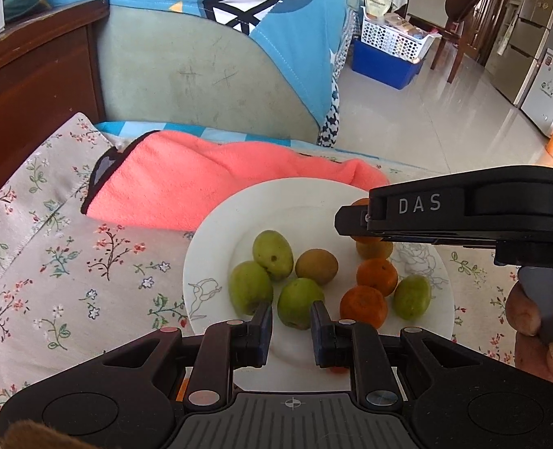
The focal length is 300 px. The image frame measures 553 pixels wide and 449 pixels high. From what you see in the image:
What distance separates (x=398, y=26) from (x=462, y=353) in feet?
5.498

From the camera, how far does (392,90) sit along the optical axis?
144.9 centimetres

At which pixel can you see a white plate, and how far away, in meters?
[221, 247], 0.218 meters

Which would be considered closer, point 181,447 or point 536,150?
point 181,447

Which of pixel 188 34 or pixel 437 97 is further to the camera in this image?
pixel 437 97

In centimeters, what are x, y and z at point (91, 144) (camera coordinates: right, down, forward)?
(-22.1, -9.7, 30.5)

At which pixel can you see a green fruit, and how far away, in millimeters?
[299, 306], 176 millimeters

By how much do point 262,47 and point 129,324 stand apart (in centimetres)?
29.1

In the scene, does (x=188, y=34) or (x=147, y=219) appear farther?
(x=188, y=34)

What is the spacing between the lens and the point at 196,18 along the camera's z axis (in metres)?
0.276

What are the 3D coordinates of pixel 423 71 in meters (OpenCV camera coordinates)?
(1.098, -1.186, 1.918)

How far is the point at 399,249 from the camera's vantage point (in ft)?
0.791

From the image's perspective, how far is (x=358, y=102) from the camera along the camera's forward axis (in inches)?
49.99

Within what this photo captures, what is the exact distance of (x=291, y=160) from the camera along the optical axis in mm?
291

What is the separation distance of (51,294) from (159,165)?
144 millimetres

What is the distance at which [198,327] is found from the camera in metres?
0.172

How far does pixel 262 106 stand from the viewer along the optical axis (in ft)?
1.136

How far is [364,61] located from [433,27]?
0.663m

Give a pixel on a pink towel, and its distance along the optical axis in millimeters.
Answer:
(196,183), 250 millimeters

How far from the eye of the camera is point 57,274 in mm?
196
